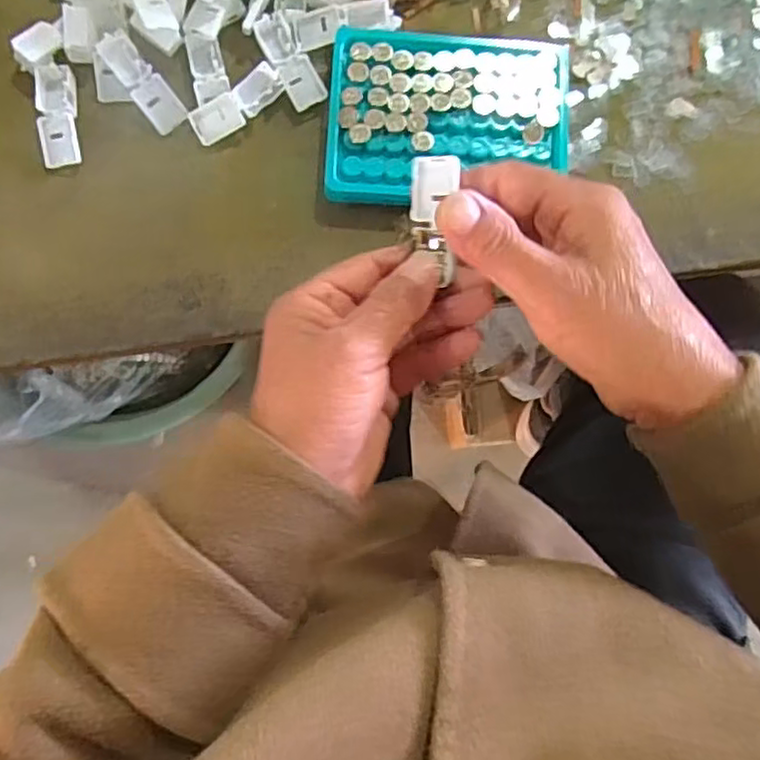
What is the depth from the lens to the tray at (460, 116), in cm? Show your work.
Opposite edges: (326, 119), (568, 119)
True size across the view ≈ 13.3 cm
Apparent size = 568 - 326 = 242 px
Focal length ≈ 670 px
Depth = focal length * true size / apparent size = 670 * 13.3 / 242 = 36.8 cm
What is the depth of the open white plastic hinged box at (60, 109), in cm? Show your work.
Opposite edges: (52, 61), (60, 169)
True size across the view ≈ 5.8 cm
Apparent size = sqrt((60 - 52)^2 + (169 - 61)^2) = 108 px
Depth = focal length * true size / apparent size = 670 * 5.8 / 108 = 36.0 cm
